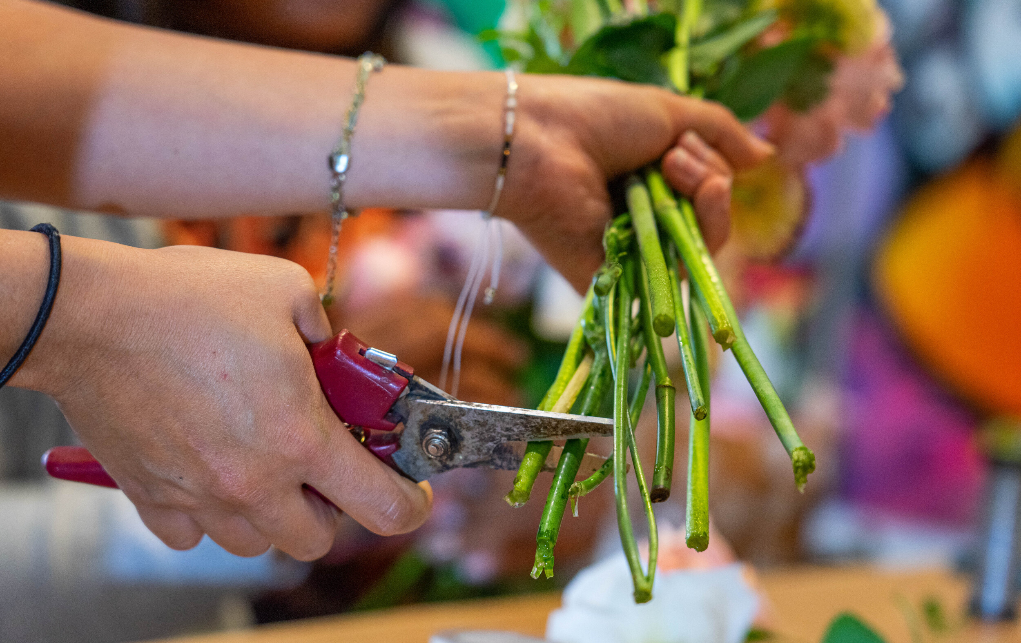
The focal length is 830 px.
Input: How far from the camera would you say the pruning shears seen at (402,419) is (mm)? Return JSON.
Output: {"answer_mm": 282}
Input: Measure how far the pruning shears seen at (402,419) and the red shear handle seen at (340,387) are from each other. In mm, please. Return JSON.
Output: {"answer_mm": 25}
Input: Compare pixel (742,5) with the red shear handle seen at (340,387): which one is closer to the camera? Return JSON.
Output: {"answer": "red shear handle seen at (340,387)"}
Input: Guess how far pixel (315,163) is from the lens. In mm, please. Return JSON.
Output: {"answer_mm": 381}
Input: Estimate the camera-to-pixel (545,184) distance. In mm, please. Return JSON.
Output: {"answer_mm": 395}
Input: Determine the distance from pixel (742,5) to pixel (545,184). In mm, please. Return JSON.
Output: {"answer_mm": 142}
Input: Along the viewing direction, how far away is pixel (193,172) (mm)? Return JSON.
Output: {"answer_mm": 381}
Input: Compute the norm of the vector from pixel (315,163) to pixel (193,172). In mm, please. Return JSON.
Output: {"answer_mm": 56}
